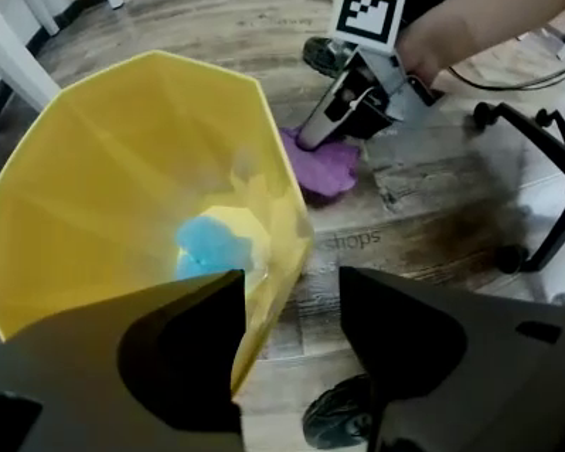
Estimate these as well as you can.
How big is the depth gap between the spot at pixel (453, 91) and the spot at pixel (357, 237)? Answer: Around 0.057 m
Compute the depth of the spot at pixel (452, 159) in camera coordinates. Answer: Around 0.397 m
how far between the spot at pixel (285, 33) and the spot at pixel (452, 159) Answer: Around 0.603 m
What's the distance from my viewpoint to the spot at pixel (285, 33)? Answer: Around 0.483 m
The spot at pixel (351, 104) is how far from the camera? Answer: Around 0.189 m
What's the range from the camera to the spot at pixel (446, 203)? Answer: Around 0.382 m
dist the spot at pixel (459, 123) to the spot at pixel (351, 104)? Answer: Around 0.468 m
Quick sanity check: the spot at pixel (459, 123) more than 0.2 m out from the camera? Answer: Yes
